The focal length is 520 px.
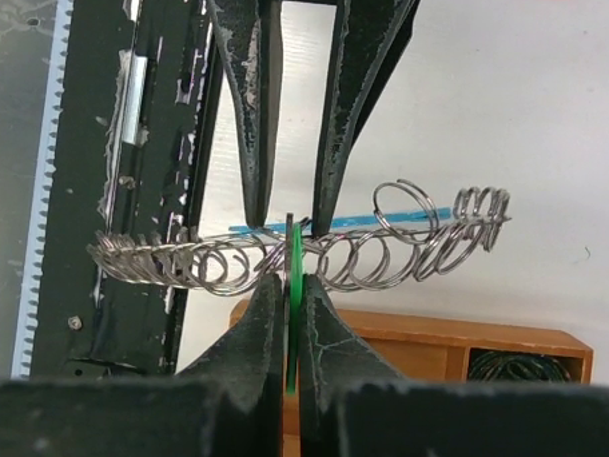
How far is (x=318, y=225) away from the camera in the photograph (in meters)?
0.152

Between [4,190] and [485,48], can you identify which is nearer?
[485,48]

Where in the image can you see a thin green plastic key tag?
(294, 261)

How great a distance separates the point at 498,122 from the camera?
402 mm

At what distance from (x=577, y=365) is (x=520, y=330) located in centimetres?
4.7

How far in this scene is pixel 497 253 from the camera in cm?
41.1

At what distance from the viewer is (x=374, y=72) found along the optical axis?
130mm

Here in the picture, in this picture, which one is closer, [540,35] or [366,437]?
[366,437]

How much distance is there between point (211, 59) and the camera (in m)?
0.409

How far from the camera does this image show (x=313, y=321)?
105 mm

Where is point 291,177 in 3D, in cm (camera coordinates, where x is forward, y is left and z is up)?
(41.5, 1.0, 4.1)

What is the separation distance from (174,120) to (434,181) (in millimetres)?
212

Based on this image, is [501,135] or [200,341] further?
[200,341]

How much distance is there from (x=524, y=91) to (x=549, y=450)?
1.360 ft

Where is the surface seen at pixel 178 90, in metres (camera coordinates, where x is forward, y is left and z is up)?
(0.412, 0.100, 0.110)

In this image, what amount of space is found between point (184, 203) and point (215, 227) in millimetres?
31

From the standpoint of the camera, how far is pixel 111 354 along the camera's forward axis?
0.433 meters

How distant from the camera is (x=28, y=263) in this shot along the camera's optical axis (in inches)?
16.94
